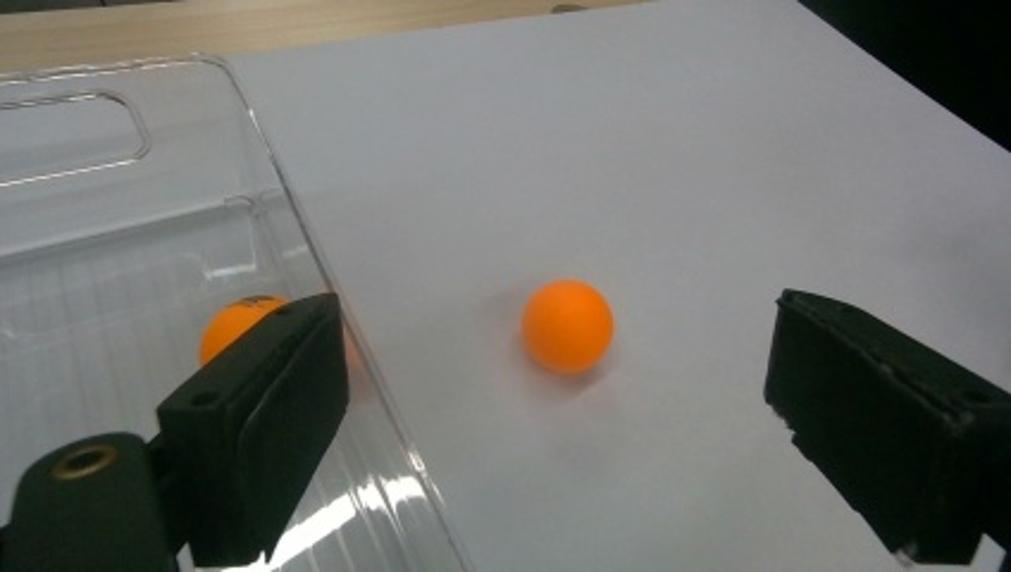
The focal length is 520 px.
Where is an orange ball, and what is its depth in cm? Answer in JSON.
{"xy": [566, 315], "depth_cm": 21.2}
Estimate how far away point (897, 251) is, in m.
0.336
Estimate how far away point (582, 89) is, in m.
0.368
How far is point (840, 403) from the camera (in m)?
0.075
